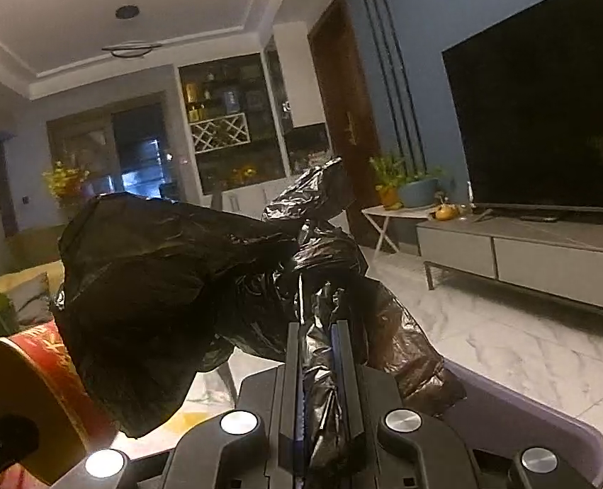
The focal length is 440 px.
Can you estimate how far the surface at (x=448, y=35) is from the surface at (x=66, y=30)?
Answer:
~3.33 m
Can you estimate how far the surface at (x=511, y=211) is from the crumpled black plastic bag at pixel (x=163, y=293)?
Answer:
~2.09 m
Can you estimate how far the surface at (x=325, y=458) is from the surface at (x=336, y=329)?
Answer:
~0.04 m
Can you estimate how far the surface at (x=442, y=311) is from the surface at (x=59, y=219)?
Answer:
~4.47 m
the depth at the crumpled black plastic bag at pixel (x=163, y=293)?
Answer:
~0.14 m
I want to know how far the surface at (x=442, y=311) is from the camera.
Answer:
~2.00 m
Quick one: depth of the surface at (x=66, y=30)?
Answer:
~3.30 m
